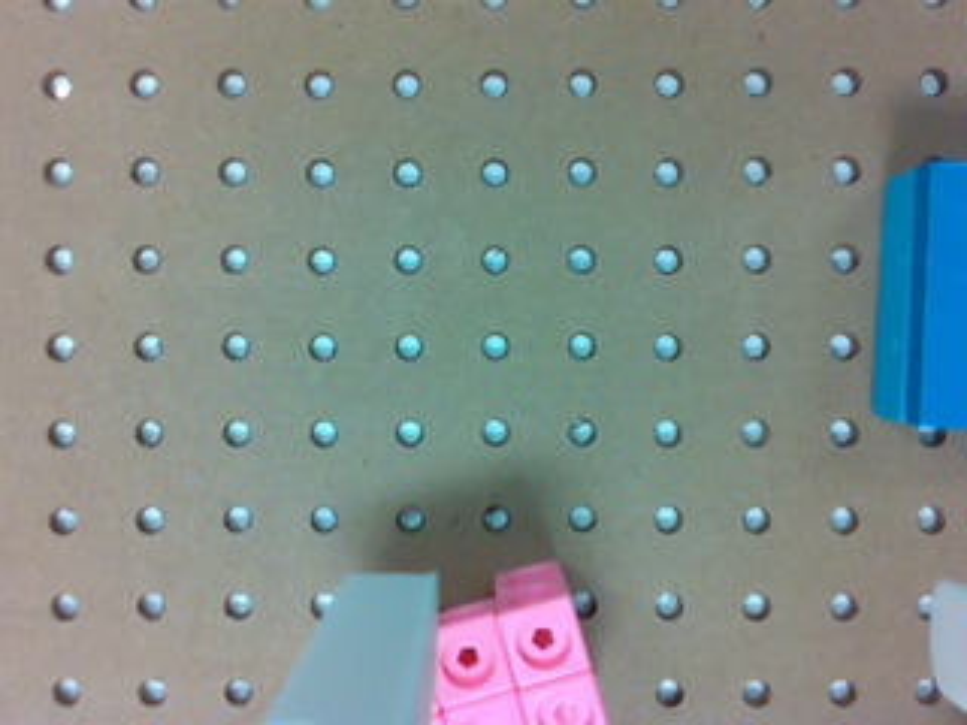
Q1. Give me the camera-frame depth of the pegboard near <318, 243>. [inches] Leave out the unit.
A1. 10.6

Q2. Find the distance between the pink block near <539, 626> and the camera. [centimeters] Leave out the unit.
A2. 23.4

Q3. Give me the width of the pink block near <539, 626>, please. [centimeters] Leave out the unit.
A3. 1.9

